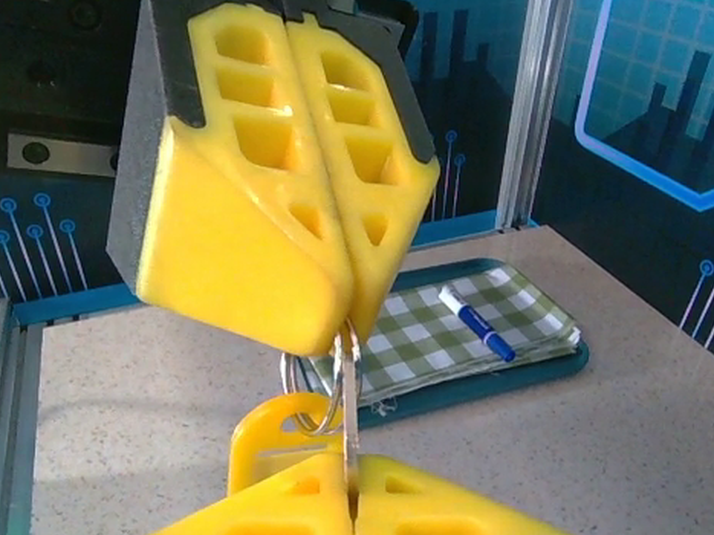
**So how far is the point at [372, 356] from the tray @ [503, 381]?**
14.0 centimeters.

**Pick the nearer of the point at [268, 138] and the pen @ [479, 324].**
The point at [268, 138].

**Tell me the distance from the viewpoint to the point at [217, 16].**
10.6 centimeters.

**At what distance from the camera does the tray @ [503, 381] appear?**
62.4 centimeters.

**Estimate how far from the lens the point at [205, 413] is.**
58.6 centimeters.

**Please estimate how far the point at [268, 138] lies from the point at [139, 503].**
49.3 centimeters.

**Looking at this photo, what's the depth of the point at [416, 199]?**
10.4 centimeters.

